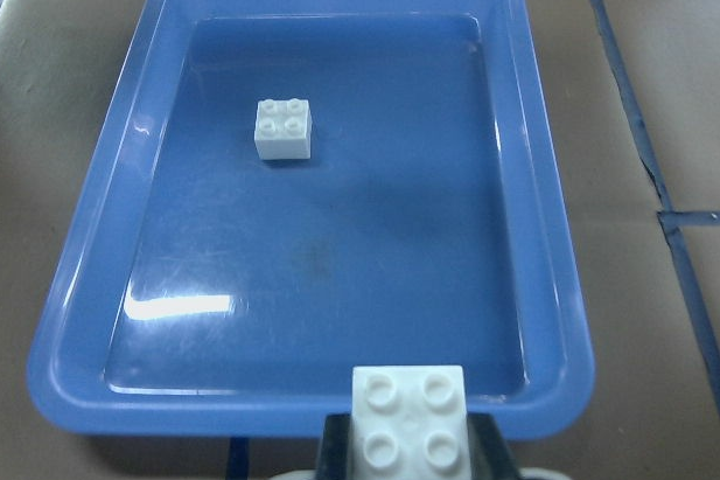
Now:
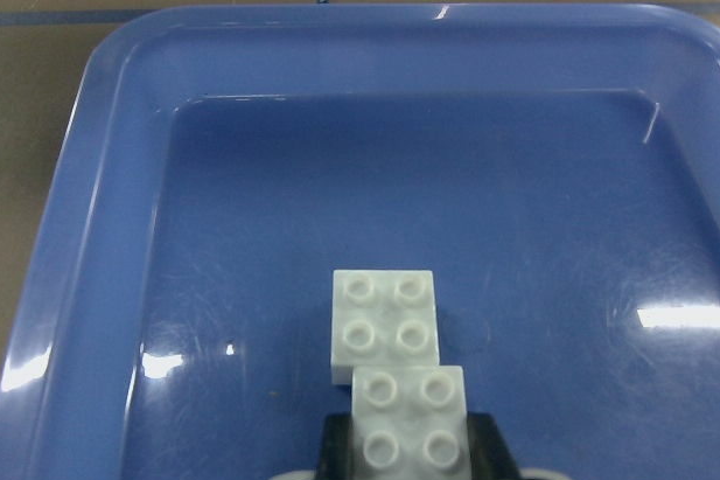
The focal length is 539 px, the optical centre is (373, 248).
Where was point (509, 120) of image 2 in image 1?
[385, 32]
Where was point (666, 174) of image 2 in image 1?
[471, 62]
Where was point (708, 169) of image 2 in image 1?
[495, 59]
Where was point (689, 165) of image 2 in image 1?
[487, 57]
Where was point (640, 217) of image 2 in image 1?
[446, 85]
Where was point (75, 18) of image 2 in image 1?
out of view
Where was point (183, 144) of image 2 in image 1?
[196, 44]
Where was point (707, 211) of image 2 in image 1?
[488, 82]
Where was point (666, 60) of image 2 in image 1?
out of view
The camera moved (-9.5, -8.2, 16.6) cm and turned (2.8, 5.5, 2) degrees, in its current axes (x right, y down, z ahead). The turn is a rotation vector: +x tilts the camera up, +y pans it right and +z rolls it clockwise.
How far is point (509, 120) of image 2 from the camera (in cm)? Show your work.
In image 1: (385, 32)
Lens distortion: small
Without the rotation = (385, 32) rotated by (-2.8, -5.5, -2) degrees = (326, 62)
Parallax in x = 326 - 509 = -183 px
Pixels from centre = 326 - 373 = -47 px
Depth = (focal length * move right - pixels from centre * move ahead) / parallax = (539 * (-9.5) - (-47) * 16.6) / (-183) = (-5120.5 - (-780.2)) / (-183) = -4340.3 / (-183) = 23.7 cm
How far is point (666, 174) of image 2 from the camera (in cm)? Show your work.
In image 1: (471, 62)
Lens distortion: small
Without the rotation = (471, 62) rotated by (-2.8, -5.5, -2) degrees = (411, 91)
Parallax in x = 411 - 666 = -255 px
Pixels from centre = 411 - 373 = 38 px
Depth = (focal length * move right - pixels from centre * move ahead) / parallax = (539 * (-9.5) - 38 * 16.6) / (-255) = (-5120.5 - 630.8) / (-255) = -5751.3 / (-255) = 22.6 cm
